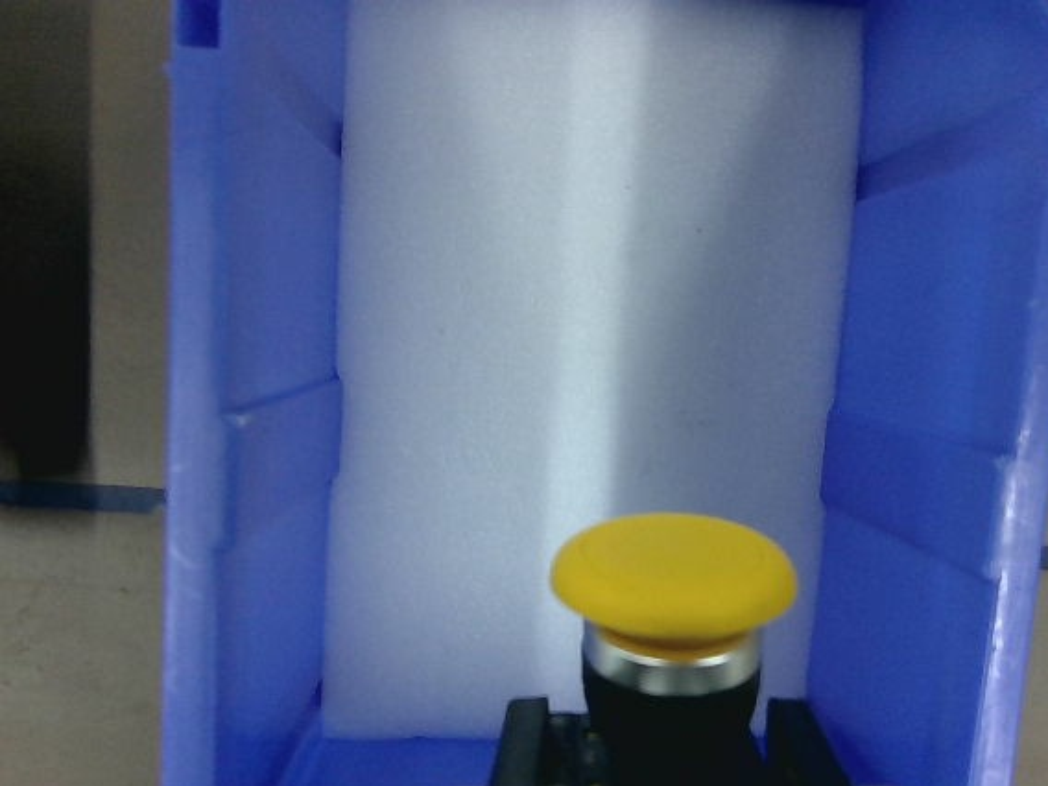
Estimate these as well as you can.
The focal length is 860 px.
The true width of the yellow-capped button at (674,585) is 41 mm.
